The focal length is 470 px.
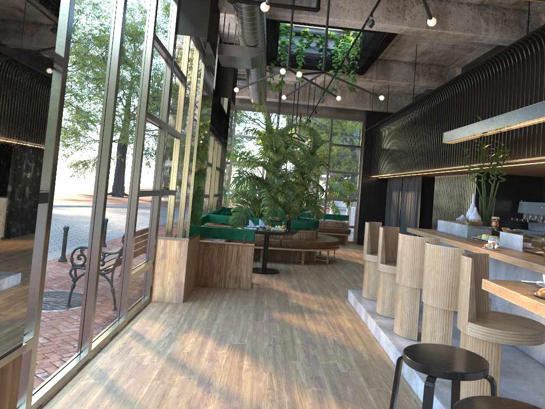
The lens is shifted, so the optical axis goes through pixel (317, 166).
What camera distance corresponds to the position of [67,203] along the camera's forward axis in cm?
322

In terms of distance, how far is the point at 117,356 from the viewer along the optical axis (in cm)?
387

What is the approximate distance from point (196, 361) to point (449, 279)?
2160 millimetres

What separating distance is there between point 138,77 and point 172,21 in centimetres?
148

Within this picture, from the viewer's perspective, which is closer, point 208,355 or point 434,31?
point 208,355

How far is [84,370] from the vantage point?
3.53m

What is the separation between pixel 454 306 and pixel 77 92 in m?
3.14

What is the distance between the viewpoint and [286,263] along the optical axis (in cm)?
945

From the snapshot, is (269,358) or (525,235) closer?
(269,358)

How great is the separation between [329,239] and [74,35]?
24.9 ft

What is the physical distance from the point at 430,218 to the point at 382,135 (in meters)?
3.03

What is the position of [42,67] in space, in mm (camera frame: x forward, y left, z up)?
(1832, 1066, 383)

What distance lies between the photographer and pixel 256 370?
149 inches

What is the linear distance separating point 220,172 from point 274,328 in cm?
531

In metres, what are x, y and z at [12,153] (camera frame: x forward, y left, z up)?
(1.67, 1.08, 0.05)

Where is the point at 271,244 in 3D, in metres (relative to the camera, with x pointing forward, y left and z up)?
(9.22, 0.90, -1.52)

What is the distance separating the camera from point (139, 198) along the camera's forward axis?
16.5 feet

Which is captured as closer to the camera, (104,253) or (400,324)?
(104,253)

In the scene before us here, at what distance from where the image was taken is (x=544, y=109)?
4.34 meters

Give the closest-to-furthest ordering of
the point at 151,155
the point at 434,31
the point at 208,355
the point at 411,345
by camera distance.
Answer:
the point at 411,345, the point at 208,355, the point at 151,155, the point at 434,31

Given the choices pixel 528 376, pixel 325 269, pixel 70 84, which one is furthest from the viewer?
pixel 325 269

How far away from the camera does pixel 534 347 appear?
13.7 ft

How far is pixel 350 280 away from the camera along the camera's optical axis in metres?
8.06
